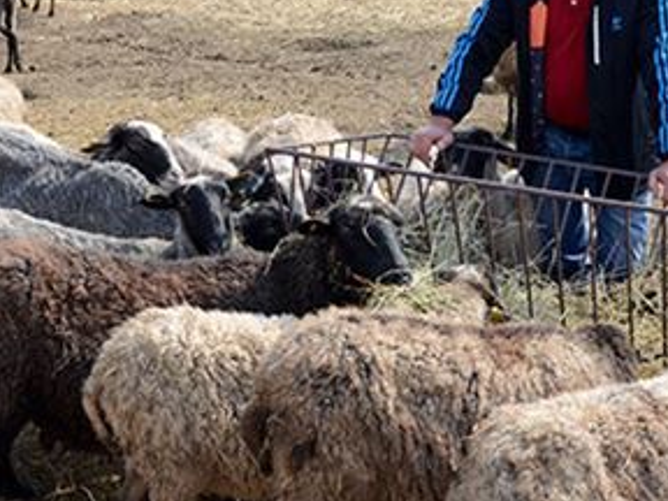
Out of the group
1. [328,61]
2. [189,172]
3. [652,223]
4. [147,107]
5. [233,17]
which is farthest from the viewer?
[233,17]

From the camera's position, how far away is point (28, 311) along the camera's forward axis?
4623 millimetres

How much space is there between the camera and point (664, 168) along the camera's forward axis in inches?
170

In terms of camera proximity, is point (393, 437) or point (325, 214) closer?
point (393, 437)

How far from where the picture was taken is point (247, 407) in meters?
3.84

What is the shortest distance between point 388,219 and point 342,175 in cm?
138

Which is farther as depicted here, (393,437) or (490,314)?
(490,314)

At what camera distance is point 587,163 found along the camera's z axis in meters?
5.09

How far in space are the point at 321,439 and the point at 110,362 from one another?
86cm

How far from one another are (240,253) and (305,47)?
12131mm

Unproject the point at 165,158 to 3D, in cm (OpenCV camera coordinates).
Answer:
(-103, -56, 761)

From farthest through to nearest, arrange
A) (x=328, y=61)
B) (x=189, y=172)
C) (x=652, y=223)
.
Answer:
(x=328, y=61), (x=189, y=172), (x=652, y=223)

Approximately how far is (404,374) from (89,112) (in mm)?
9577

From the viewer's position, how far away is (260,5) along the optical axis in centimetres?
2090

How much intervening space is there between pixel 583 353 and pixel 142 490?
5.03ft

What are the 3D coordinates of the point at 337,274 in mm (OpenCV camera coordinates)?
(14, 95, 4858)

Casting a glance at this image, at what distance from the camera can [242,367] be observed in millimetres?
4027

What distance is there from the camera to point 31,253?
4.77m

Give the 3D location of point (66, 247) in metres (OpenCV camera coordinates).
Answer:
(-1.08, -0.01, 5.02)

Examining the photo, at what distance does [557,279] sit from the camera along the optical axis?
498 centimetres

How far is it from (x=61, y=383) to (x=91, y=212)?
99.9 inches

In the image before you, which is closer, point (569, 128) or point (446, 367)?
point (446, 367)

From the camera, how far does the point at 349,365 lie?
11.8 ft
